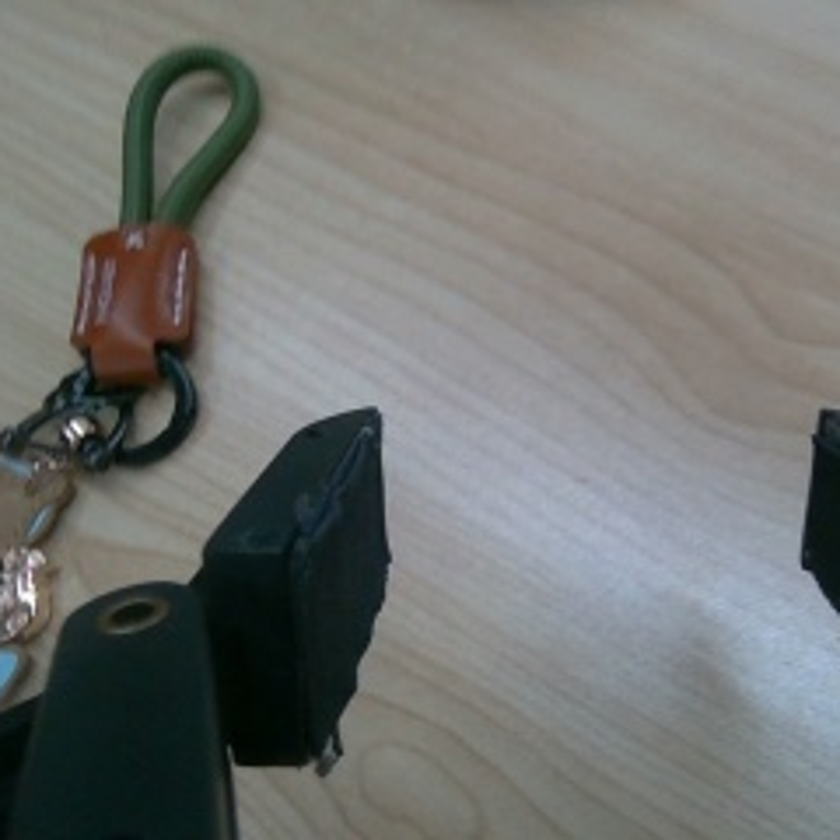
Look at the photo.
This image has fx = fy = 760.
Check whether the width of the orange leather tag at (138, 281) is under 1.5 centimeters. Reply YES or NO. NO
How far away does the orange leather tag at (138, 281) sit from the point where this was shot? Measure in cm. 17.1 centimeters
